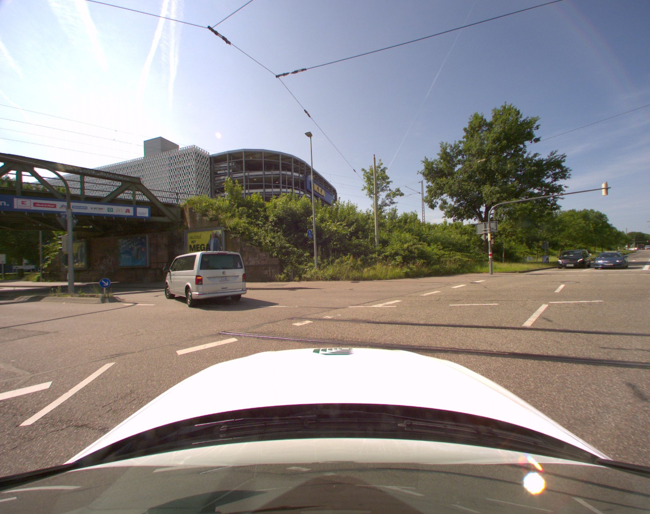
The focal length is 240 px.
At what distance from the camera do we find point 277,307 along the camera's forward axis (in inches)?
313

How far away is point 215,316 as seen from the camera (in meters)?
7.00

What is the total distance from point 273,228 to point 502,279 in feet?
54.7

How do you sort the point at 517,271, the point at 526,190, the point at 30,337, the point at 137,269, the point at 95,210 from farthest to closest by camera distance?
the point at 526,190
the point at 137,269
the point at 517,271
the point at 95,210
the point at 30,337

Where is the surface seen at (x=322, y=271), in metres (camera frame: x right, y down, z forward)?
(-0.45, 1.04, 16.40)

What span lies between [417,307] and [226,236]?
15.4m

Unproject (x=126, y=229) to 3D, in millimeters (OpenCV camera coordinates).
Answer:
(-19939, -2537, 23873)

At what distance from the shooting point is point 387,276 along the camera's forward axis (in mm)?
16519

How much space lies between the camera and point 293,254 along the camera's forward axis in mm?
18506

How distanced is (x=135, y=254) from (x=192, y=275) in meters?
18.0

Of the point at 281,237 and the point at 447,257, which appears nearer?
the point at 281,237

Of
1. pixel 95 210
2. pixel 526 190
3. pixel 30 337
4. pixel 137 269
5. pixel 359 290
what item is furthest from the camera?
pixel 526 190

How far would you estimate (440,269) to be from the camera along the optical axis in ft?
57.8

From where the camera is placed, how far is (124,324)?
661 cm

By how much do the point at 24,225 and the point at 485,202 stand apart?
50201 mm

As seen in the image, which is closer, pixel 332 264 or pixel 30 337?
pixel 30 337

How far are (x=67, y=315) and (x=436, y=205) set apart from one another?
39.1m

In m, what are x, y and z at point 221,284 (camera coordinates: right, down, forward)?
(-3.70, 0.97, 8.32)

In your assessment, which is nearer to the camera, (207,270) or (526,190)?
(207,270)

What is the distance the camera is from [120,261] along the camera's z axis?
72.6 feet

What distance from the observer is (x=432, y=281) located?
14.9 meters

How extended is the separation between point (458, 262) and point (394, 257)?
7.64 m

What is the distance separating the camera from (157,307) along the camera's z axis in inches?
352
